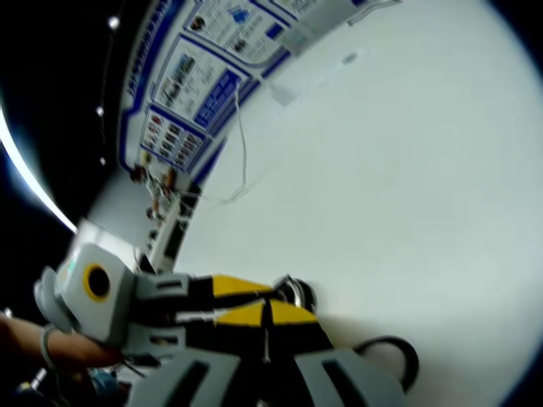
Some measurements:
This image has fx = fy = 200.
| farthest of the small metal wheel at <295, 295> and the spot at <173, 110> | the spot at <173, 110> |
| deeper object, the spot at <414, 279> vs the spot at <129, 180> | the spot at <129, 180> |
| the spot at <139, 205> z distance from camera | 3.7m |
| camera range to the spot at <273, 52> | 1.6m |
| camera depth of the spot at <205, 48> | 1.5m |
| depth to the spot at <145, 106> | 2.2m |
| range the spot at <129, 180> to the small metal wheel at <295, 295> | 4.9m |
